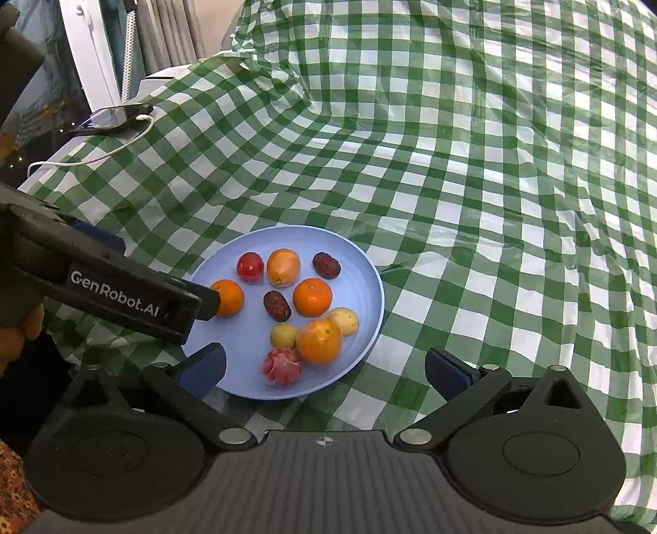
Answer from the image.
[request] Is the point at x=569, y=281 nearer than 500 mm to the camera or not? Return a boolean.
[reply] true
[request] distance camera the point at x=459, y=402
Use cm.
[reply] The camera is 6.9 cm from the point at x=459, y=402.
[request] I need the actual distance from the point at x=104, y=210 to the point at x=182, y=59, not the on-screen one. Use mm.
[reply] Around 834 mm, point to point.
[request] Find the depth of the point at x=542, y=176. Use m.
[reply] Looks like 0.388 m.
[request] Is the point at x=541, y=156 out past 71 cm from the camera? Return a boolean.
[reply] false
